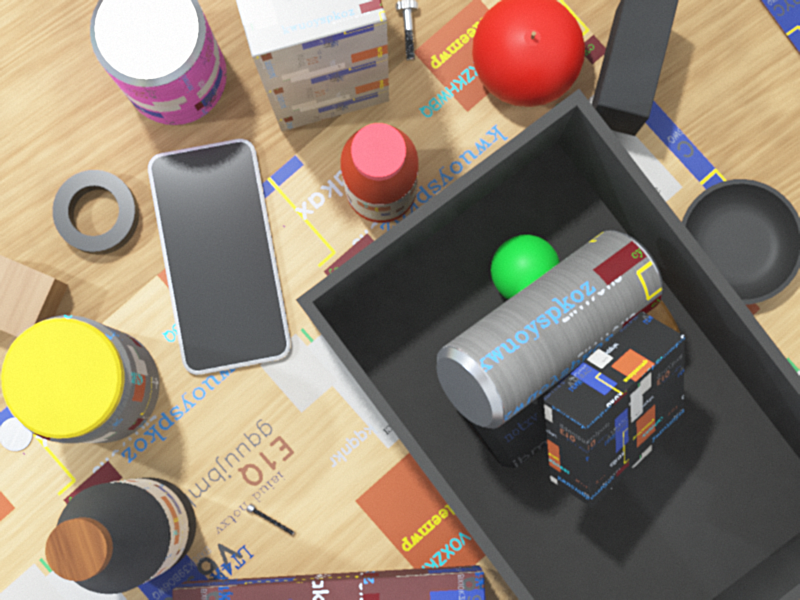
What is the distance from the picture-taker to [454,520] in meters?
1.027

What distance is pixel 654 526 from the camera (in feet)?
3.358

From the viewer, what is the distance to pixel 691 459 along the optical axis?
3.370 ft

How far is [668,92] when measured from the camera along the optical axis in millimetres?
1051

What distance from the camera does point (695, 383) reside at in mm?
1031

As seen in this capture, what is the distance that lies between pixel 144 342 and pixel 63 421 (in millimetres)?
145

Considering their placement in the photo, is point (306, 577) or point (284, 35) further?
point (306, 577)

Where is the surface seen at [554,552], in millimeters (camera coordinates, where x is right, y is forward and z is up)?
(96, 1022, -157)

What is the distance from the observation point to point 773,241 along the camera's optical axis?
103.7 cm

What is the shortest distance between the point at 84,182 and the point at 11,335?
0.354 feet

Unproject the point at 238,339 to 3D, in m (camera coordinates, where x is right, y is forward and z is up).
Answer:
(-0.101, 1.028, -0.025)

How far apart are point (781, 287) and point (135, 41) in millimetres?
422

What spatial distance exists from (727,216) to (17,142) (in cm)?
45.5

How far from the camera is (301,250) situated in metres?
1.041

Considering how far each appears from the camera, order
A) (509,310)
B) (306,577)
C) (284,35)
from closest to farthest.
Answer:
1. (284,35)
2. (509,310)
3. (306,577)

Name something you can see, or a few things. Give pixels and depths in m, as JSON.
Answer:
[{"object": "can", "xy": [160, 56], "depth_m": 0.929}]

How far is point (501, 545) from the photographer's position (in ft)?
3.355
